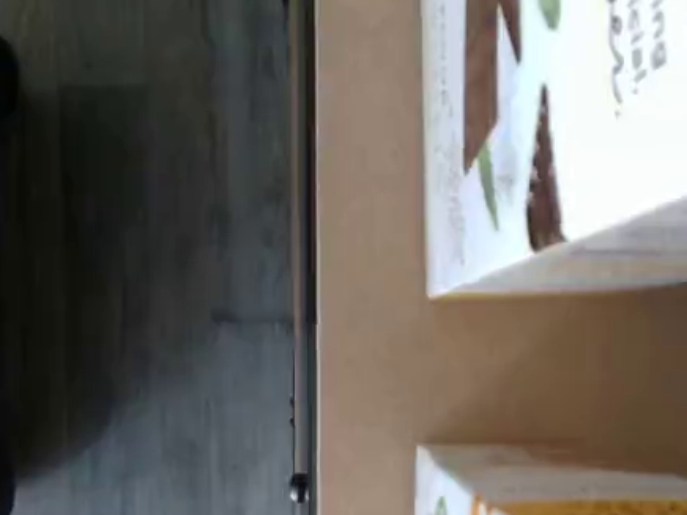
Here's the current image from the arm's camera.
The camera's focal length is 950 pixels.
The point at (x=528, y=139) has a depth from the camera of 139 millimeters.
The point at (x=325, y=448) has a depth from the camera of 248 millimeters.
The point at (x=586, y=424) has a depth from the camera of 252 millimeters.
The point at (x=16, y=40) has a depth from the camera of 997 millimeters.
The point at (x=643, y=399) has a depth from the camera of 253 millimeters.
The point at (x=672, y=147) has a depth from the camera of 90 millimeters.
